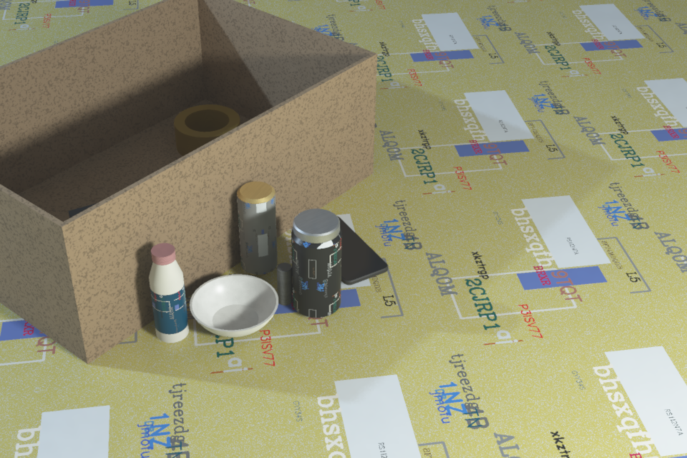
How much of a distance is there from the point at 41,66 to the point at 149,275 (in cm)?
45.9

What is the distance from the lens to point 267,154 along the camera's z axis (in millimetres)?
1424

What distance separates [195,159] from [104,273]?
0.19 metres

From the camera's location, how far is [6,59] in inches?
78.50

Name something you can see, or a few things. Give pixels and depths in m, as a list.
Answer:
- cylinder (284, 283): 1.373 m

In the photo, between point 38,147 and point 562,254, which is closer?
point 562,254

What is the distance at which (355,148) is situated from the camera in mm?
1601

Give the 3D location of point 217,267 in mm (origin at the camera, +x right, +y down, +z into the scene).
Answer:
(-181, 55, 1435)

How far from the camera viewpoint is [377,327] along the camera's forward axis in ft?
4.47

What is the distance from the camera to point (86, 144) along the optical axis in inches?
66.12

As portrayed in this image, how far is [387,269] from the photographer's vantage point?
1459 mm

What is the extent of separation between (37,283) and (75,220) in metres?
0.15

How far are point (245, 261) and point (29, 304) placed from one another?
0.30 meters

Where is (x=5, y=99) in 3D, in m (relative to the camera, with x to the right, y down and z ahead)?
(-0.513, -0.196, 1.516)

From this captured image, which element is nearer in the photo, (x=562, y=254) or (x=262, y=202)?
(x=262, y=202)

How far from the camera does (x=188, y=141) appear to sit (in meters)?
1.68

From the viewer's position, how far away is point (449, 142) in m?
1.76

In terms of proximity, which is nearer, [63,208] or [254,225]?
[254,225]
